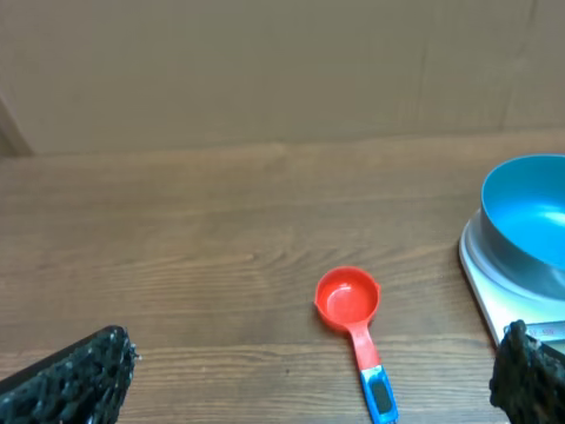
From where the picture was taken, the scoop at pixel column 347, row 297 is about 0.392 m away.
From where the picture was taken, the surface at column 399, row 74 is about 0.565 m away.
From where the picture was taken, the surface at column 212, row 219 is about 0.528 m away.
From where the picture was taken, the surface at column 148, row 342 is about 0.401 m away.
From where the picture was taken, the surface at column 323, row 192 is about 0.542 m away.
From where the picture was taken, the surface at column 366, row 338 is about 0.345 m away.
